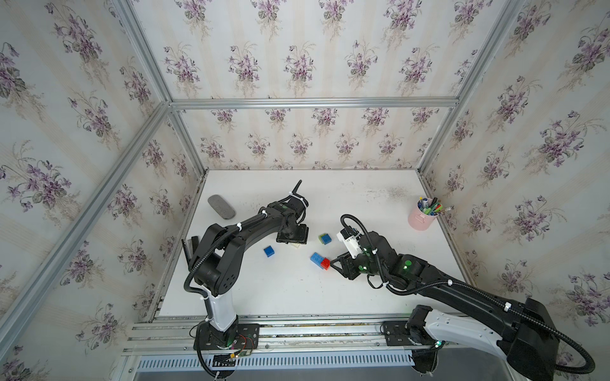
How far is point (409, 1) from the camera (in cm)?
75.0
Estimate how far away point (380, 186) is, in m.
1.157
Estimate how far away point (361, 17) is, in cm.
78.1
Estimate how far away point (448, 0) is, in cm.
74.2
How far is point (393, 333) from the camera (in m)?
0.742
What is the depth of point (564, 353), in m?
0.611
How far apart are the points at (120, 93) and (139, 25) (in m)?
0.230
